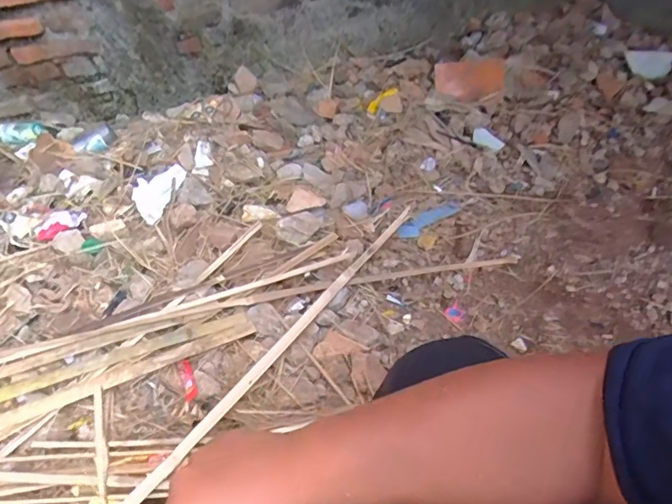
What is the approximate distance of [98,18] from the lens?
49.79 inches

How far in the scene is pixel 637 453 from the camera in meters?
0.281

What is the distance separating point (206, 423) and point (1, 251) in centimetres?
64.1

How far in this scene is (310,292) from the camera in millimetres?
983

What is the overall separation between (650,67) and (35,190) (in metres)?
1.906

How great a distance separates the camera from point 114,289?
0.995 metres

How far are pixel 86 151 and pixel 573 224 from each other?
1230 millimetres

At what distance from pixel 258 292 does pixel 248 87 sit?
80.8cm

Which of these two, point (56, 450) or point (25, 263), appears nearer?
point (56, 450)

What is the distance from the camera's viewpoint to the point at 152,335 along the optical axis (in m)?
0.914

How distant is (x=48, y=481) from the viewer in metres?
0.737

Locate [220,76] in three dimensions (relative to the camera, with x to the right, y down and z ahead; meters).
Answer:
(-0.356, -0.540, 1.505)

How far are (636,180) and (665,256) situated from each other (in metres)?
0.306

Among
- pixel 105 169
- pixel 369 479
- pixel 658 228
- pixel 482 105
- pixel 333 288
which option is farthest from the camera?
pixel 482 105

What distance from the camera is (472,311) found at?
0.973 metres

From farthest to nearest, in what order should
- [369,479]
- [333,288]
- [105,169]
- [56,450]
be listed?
1. [105,169]
2. [333,288]
3. [56,450]
4. [369,479]

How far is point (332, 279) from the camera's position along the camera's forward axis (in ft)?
3.287

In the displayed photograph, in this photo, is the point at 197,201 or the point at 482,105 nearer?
the point at 197,201

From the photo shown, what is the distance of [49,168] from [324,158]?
2.315 ft

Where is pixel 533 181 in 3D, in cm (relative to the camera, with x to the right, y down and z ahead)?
(50.2, -17.9, 124.6)

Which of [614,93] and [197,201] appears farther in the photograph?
[614,93]

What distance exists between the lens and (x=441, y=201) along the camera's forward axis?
1183 millimetres

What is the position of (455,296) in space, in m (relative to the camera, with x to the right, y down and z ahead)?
(0.245, 0.091, 1.007)
